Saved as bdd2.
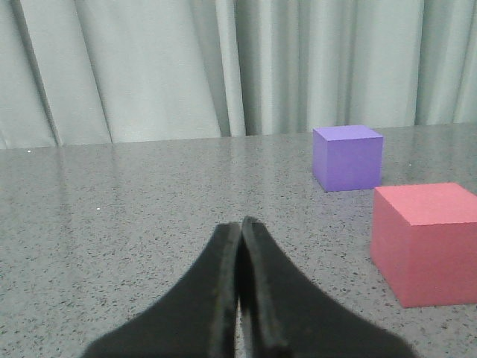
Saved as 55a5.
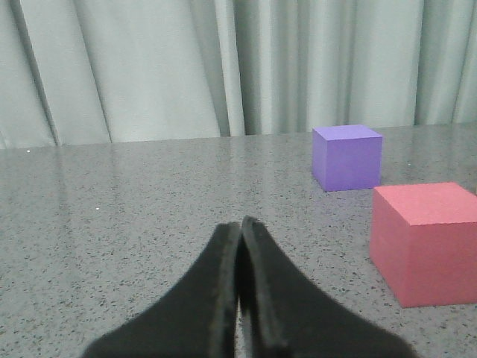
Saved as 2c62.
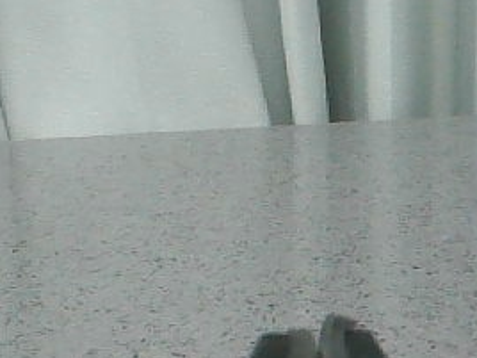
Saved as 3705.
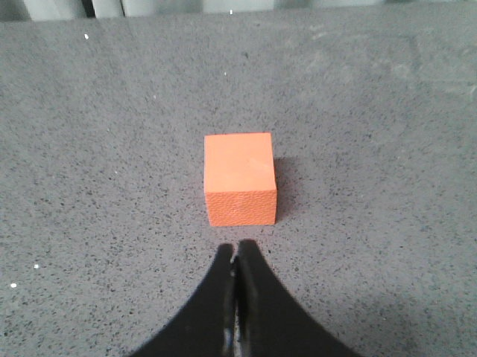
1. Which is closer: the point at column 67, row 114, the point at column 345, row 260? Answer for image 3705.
The point at column 345, row 260
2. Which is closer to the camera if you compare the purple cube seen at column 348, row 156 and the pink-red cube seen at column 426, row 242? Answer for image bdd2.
The pink-red cube
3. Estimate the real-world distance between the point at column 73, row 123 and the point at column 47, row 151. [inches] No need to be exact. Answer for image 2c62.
Roughly 2 inches
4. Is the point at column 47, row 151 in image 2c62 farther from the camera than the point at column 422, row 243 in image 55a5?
Yes
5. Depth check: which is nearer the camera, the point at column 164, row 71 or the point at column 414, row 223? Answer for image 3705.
The point at column 414, row 223
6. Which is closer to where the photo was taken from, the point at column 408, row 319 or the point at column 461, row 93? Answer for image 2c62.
The point at column 408, row 319
